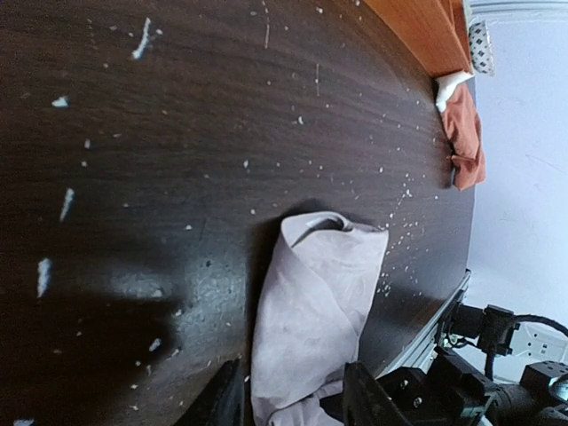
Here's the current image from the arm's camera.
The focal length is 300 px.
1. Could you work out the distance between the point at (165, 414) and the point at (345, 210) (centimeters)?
About 14.5 centimeters
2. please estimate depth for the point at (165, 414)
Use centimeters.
About 9.8 centimeters
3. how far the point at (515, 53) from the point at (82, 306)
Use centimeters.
About 91.3 centimeters
